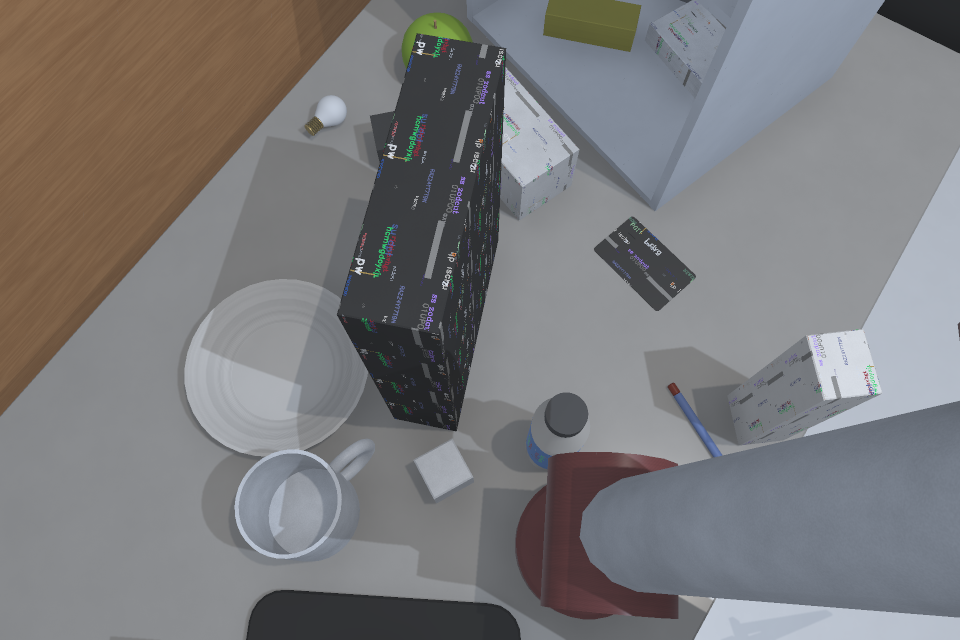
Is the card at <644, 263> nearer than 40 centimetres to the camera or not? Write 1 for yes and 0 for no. 0
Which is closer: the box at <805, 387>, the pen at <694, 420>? the box
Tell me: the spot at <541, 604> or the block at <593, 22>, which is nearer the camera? the spot at <541, 604>
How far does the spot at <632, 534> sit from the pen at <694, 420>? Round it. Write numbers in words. thirty centimetres
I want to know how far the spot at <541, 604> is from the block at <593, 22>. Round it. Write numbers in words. fifty-six centimetres
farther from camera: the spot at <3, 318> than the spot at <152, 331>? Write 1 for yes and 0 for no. 1
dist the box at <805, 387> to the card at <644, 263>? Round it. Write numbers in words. twenty-three centimetres
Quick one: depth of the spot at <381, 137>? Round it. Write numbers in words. seventy-two centimetres
